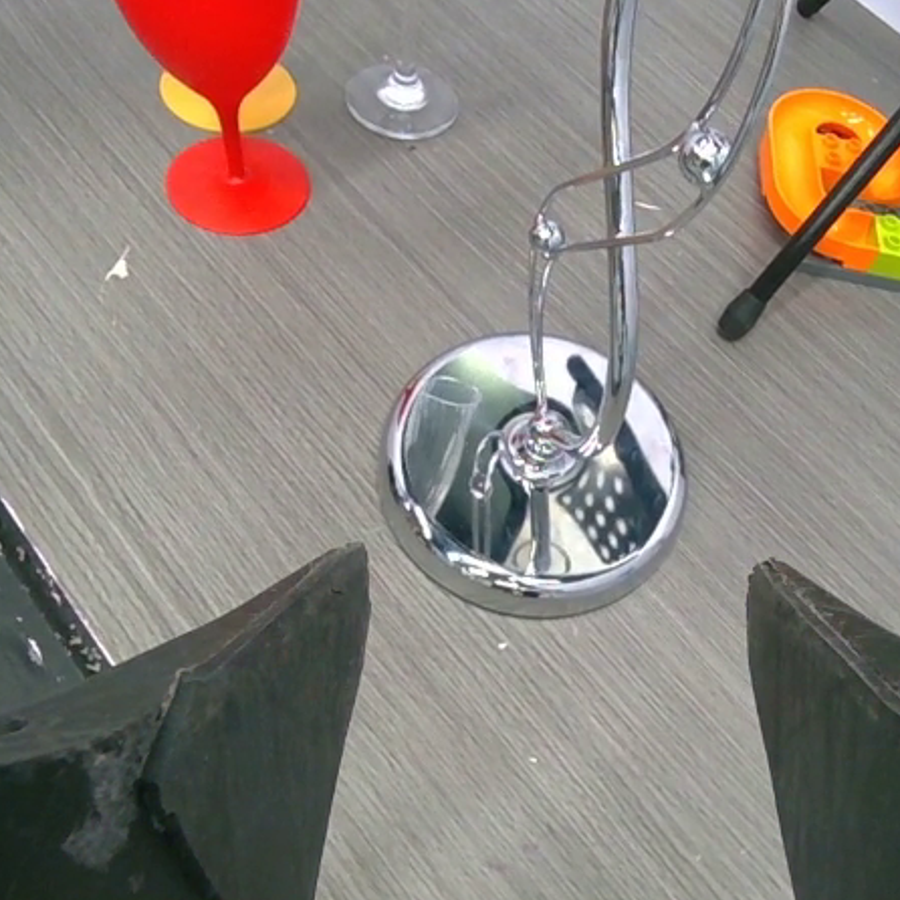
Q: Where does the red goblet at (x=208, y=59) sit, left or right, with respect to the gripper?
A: My answer: left.
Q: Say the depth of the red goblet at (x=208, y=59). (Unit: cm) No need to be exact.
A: Close to 37 centimetres.
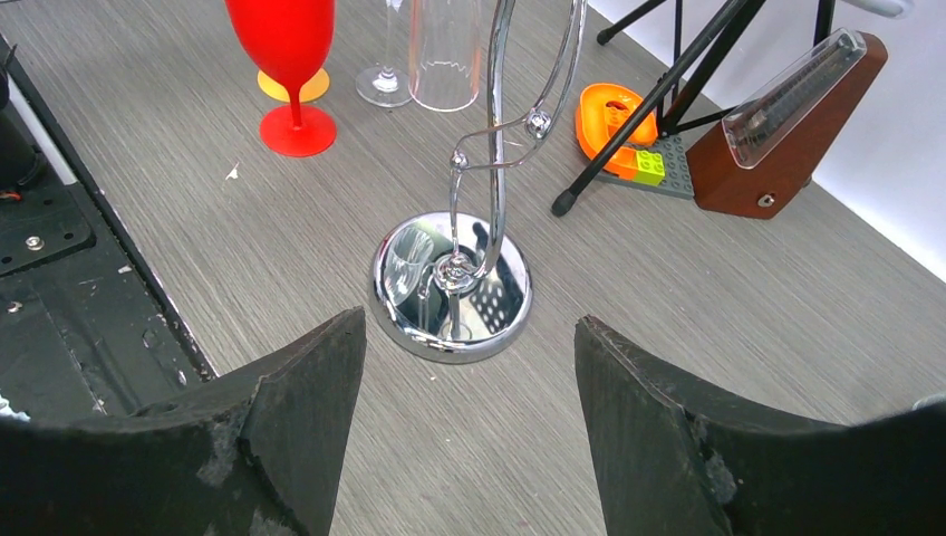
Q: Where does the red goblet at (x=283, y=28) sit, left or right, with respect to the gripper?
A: My answer: left.
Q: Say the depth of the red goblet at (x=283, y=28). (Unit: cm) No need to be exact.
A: Close to 36 centimetres.
